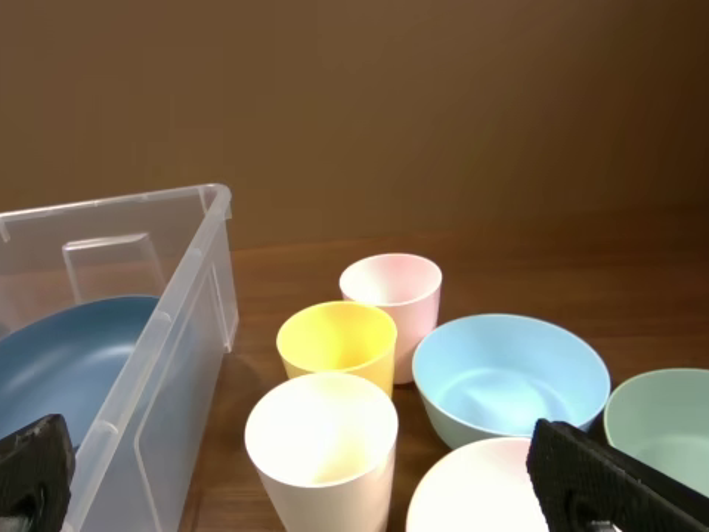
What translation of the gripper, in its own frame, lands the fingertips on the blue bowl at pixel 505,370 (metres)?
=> right by 0.145 m, down by 0.153 m, forward by 0.226 m
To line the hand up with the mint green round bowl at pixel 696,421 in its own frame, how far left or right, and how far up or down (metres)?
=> right by 0.232 m, down by 0.136 m
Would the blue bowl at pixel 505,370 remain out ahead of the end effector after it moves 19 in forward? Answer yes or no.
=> no
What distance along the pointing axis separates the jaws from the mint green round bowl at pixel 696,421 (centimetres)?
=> 15.3 cm
